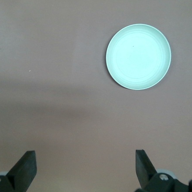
The physical width of the green plate at pixel (138,56) comes out to 225 mm.
The green plate at pixel (138,56) appears at a camera distance of 598 mm.
